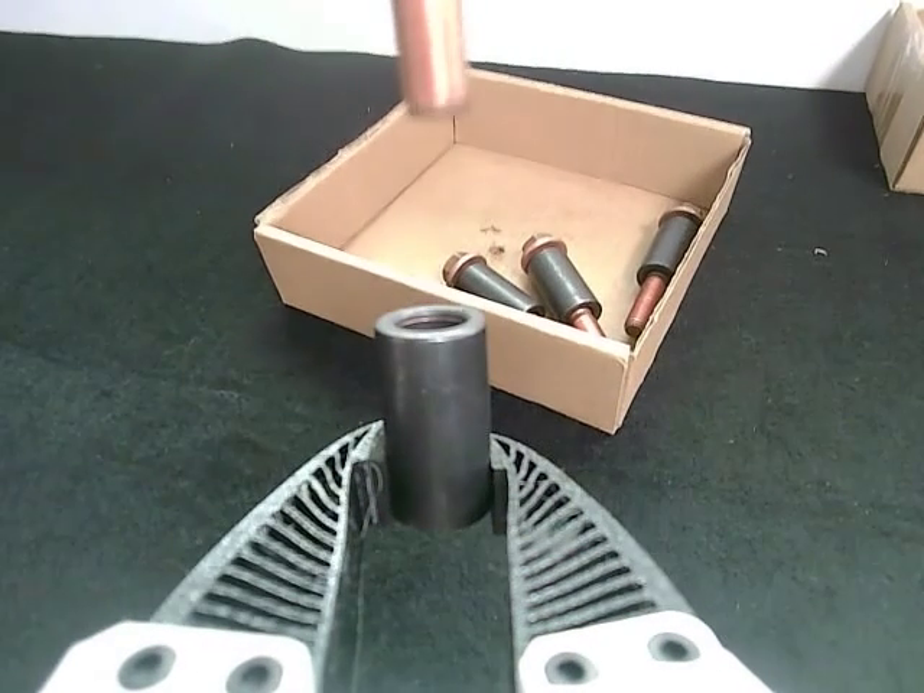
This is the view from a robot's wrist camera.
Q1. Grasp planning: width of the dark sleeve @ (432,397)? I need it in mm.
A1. I'd estimate 19 mm.

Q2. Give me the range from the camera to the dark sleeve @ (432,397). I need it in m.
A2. About 0.112 m from the camera.

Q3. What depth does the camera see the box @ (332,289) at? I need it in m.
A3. I'd say 0.265 m.

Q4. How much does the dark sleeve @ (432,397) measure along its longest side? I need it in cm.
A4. 4.2 cm or so.

